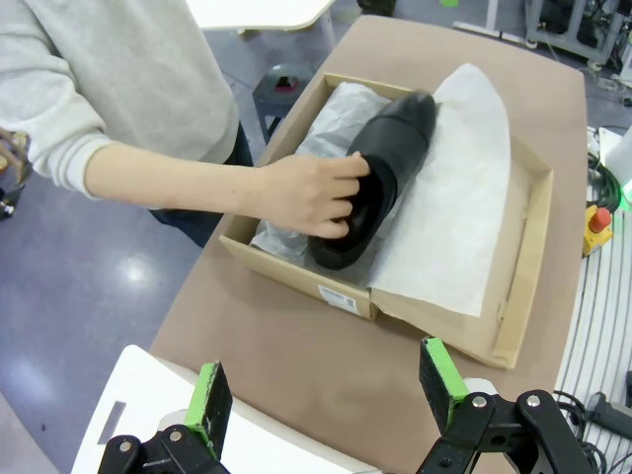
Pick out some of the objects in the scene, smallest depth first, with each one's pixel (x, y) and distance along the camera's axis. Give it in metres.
- cardboard shoe box: [495, 338], 0.453 m
- red emergency stop button: [601, 218], 0.511 m
- white tissue paper: [349, 108], 0.512 m
- dark gray stool: [275, 96], 1.411 m

